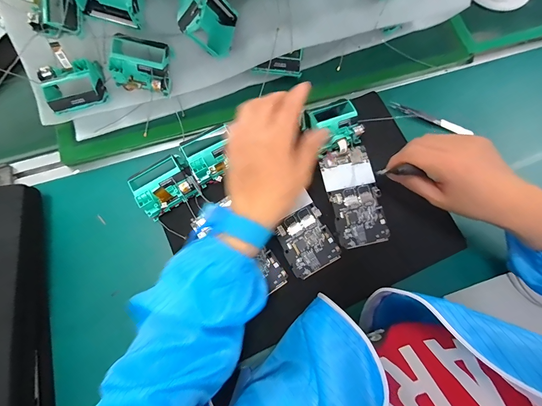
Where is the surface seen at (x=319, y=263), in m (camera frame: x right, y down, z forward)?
(0.060, 0.075, 0.365)

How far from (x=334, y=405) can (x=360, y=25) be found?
1.407ft

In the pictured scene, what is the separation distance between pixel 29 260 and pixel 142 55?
0.285 metres

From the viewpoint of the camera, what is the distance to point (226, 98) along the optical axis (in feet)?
1.338

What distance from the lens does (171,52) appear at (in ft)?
1.283

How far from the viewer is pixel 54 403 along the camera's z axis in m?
0.333

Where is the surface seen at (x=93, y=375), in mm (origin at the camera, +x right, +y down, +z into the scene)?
(-227, 222, 376)

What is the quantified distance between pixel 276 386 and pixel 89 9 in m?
0.469

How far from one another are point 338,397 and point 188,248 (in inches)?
6.43

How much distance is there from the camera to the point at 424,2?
43.1cm

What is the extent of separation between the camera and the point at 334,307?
0.267m

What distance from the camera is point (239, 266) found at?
0.863 feet

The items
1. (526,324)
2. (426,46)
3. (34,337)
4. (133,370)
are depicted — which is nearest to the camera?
(133,370)

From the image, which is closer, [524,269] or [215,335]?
[215,335]

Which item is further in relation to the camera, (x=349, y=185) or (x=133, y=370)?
(x=349, y=185)

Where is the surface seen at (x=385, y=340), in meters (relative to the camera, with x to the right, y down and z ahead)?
(0.102, 0.124, 0.264)

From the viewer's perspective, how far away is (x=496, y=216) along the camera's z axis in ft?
0.943

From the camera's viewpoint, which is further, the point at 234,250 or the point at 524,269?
the point at 524,269

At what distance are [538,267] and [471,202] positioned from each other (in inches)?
4.58

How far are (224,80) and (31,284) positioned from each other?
0.337 metres

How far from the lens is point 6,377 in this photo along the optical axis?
0.286 metres

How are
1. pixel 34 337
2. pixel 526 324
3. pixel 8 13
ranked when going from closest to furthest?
pixel 34 337
pixel 8 13
pixel 526 324

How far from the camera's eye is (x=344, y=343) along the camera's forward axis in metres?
0.240
